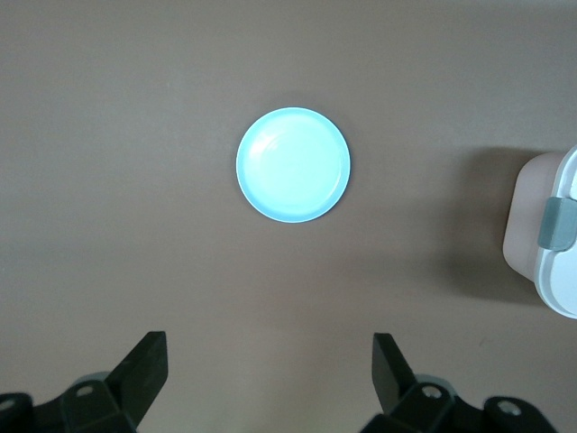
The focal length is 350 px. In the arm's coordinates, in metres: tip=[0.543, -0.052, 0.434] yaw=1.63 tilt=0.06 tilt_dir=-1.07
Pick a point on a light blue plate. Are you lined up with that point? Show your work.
Light blue plate: pixel (293, 158)
Spot straight below the gripper: (299, 227)
Offset right in the image ≈ -0.008 m
Offset up in the image ≈ 0.116 m
Image right, in the arm's axes = (cos(yaw), sin(yaw)) = (cos(1.63), sin(1.63)) = (-0.059, 0.998)
Image up, in the arm's axes = (-sin(yaw), cos(yaw)) = (-0.998, -0.059)
Move = offset right × image right + offset up × image up = -0.008 × (-0.059, 0.998) + 0.116 × (-0.998, -0.059) = (-0.115, -0.015) m
Goal = tip + move = (0.543, -0.052) + (-0.115, -0.015) = (0.428, -0.067) m
Length of the move = √((-0.115)² + (-0.015)²) = 0.116 m
Lined up (within 0.02 m)? 0.116 ≥ 0.02, so no
